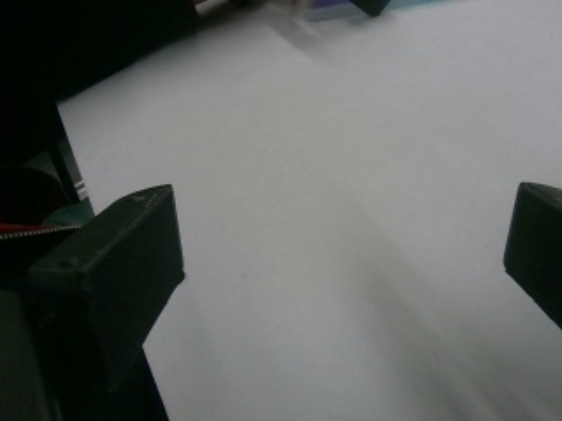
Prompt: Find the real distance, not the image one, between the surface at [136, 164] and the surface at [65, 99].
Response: approximately 134 millimeters

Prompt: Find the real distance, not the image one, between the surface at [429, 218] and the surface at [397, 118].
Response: approximately 71 millimeters

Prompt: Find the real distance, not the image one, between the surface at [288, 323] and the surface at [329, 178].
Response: approximately 82 millimeters

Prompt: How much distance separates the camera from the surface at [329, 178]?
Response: approximately 208 millimeters

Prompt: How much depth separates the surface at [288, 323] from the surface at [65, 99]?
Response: approximately 175 millimeters

